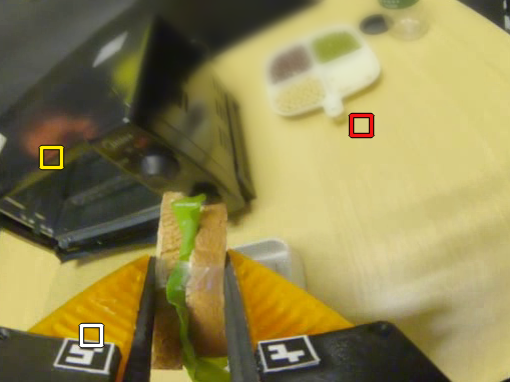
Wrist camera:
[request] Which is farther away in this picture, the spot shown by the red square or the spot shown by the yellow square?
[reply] the spot shown by the red square
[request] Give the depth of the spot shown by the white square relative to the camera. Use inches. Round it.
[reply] about 3 inches
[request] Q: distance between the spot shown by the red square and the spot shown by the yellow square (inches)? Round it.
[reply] about 13 inches
